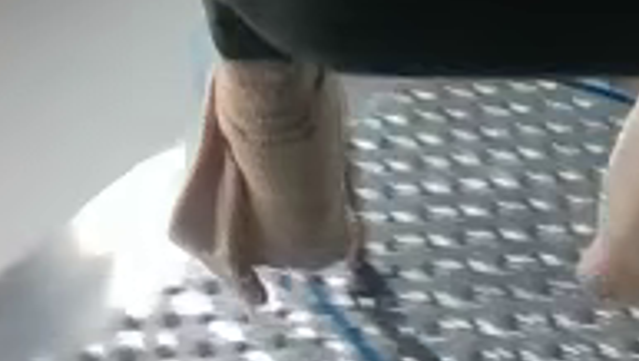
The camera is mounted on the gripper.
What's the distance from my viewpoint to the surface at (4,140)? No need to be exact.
472 millimeters.

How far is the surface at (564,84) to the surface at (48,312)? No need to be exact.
236 millimeters.

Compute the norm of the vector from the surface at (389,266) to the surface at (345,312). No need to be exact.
26 millimeters.

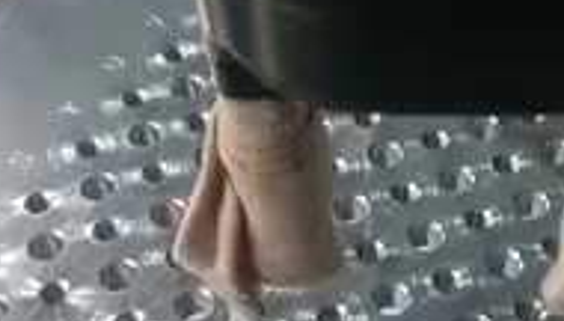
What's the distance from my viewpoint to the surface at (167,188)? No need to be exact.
233 millimeters.

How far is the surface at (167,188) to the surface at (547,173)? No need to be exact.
97 millimeters.

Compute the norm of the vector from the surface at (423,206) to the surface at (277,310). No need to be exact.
45 millimeters.

